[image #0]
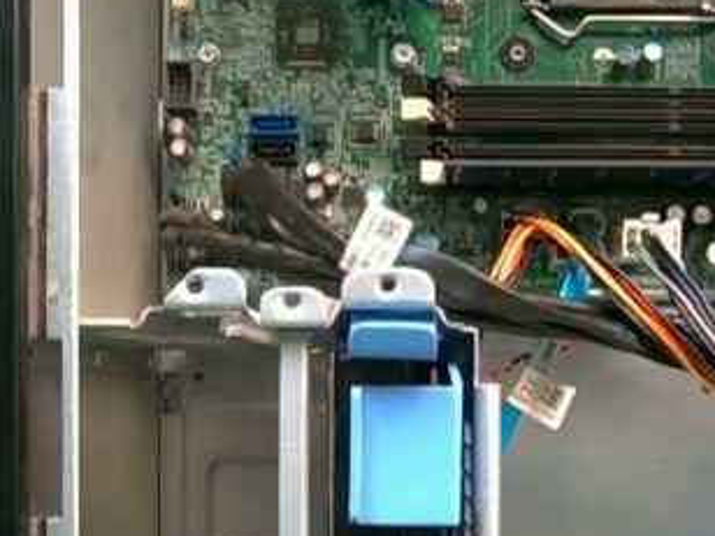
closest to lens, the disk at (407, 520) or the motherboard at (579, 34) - The disk.
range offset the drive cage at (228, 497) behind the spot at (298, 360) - 15 cm.
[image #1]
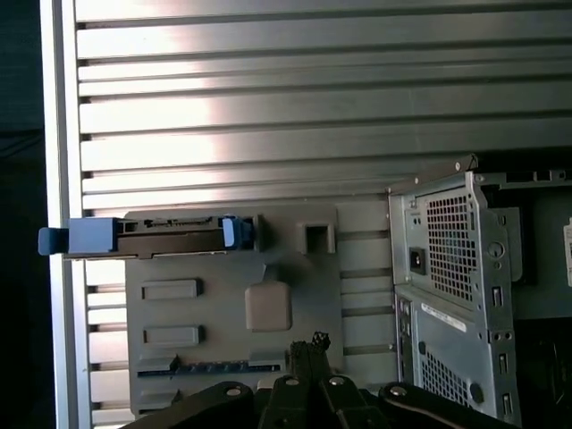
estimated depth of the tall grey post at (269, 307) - 22 cm.
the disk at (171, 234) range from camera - 21 cm.
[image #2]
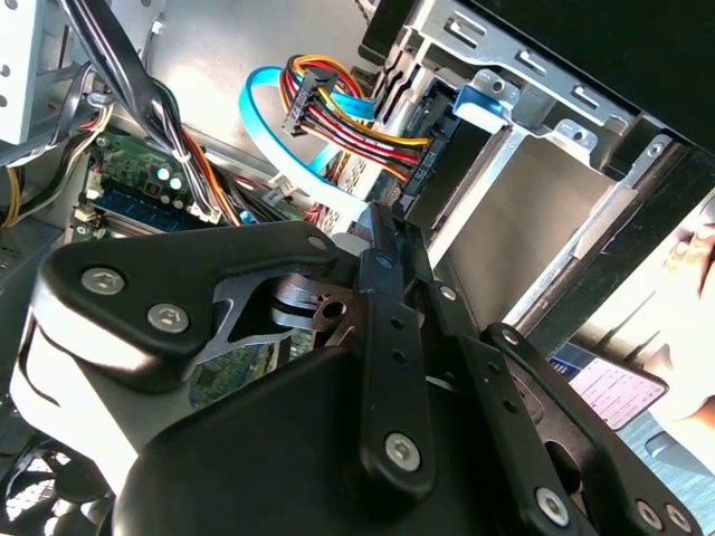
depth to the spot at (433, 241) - 18 cm.
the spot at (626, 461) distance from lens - 9 cm.
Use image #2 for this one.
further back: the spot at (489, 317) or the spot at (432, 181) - The spot at (489, 317).
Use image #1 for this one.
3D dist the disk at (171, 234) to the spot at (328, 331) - 21 cm.
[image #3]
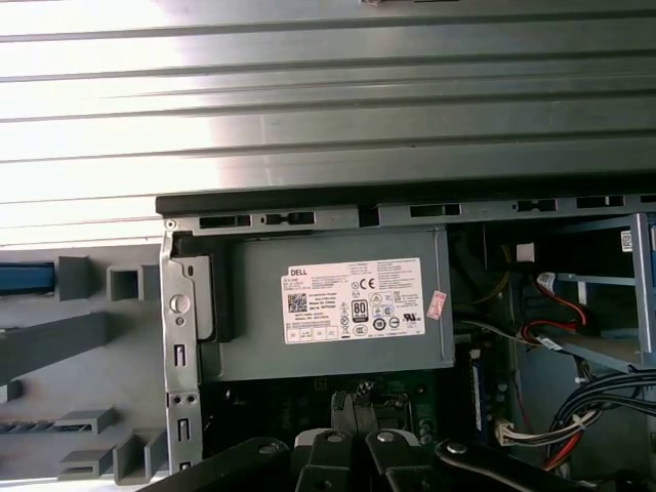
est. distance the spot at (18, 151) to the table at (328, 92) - 30 cm.
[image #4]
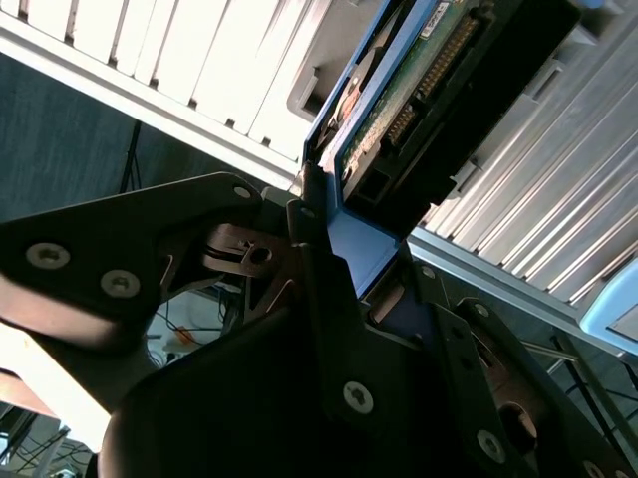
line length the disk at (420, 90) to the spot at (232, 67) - 30 cm.
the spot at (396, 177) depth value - 12 cm.
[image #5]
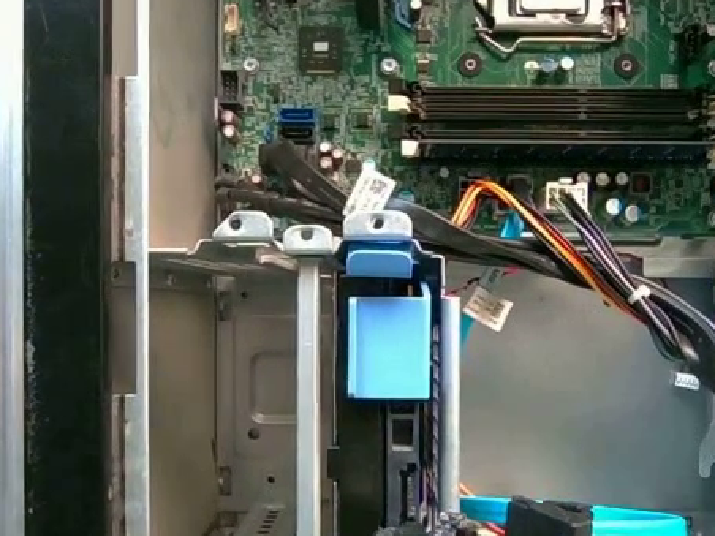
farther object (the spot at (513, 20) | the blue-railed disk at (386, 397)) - The spot at (513, 20).
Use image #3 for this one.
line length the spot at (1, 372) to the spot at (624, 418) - 50 cm.
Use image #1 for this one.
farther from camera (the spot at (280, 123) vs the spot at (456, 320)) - The spot at (280, 123).
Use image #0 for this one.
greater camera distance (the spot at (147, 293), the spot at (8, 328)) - The spot at (147, 293).
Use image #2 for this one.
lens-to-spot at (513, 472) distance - 7 cm.
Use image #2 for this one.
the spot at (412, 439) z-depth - 7 cm.
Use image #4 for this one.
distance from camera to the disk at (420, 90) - 11 cm.
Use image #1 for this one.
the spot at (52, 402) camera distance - 112 cm.
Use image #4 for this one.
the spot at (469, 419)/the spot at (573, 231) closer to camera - The spot at (469, 419).
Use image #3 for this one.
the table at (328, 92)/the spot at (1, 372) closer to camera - The spot at (1, 372).
